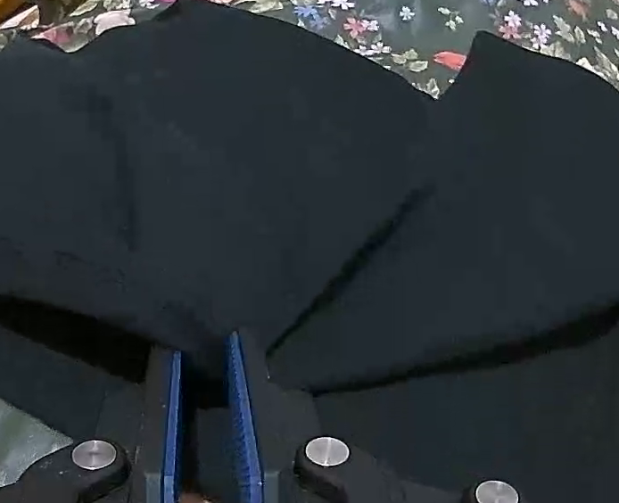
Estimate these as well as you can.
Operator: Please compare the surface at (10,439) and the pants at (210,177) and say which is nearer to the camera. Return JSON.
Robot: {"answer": "surface at (10,439)"}
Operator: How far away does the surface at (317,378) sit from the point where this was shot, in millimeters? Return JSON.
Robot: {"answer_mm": 146}
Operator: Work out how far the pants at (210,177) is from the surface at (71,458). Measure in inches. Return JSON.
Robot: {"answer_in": 4.8}
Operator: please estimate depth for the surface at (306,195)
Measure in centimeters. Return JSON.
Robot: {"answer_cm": 18.6}
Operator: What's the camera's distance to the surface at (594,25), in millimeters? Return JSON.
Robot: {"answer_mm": 354}
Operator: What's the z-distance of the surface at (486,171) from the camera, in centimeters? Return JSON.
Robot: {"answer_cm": 21.6}
